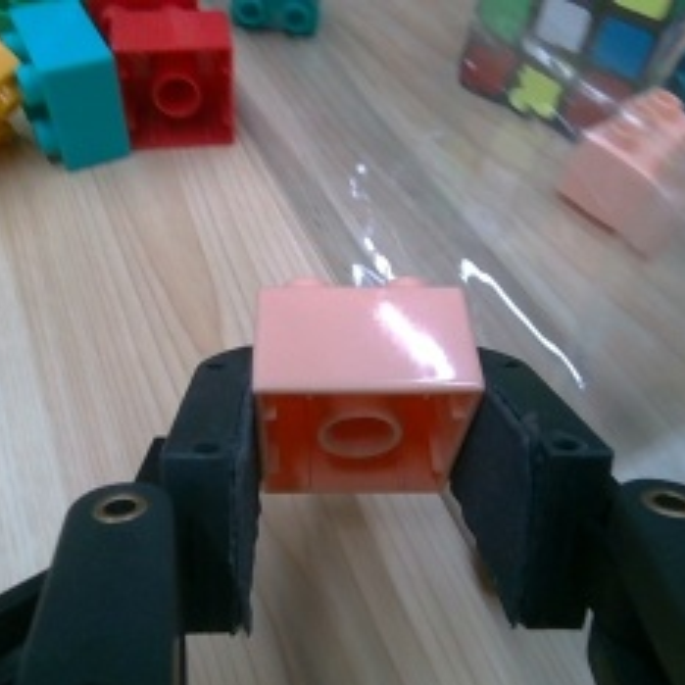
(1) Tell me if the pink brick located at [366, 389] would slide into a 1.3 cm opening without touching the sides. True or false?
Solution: false
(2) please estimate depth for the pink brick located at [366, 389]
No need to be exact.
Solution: 3 in
